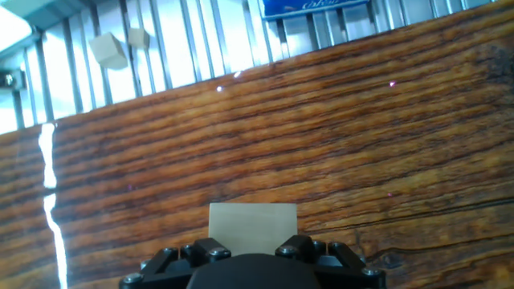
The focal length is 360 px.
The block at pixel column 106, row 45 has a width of 0.034 meters.
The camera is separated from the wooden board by 0.468 meters.
